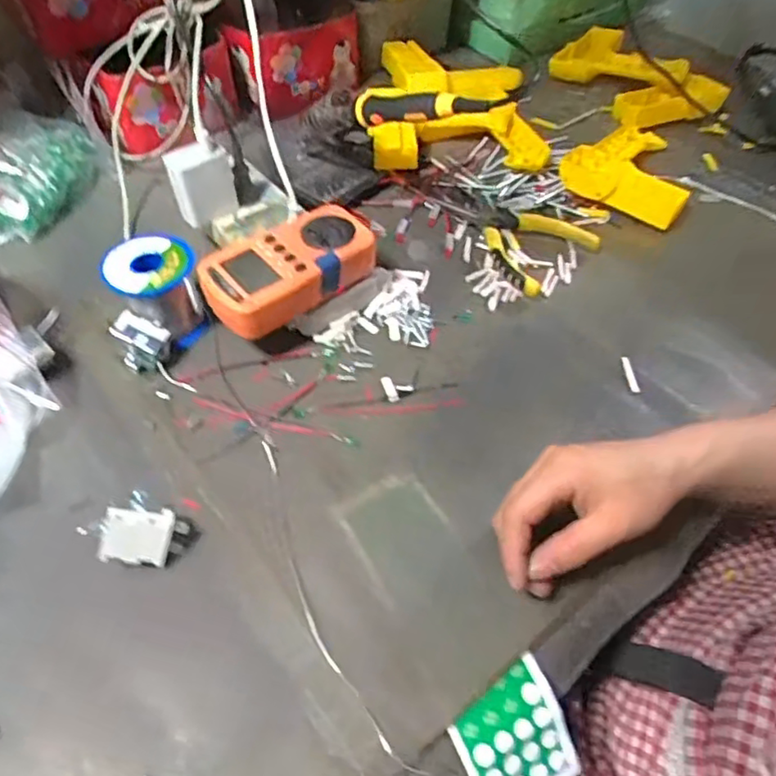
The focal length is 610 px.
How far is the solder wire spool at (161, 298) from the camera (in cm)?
47.9
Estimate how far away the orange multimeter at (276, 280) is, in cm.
46.6
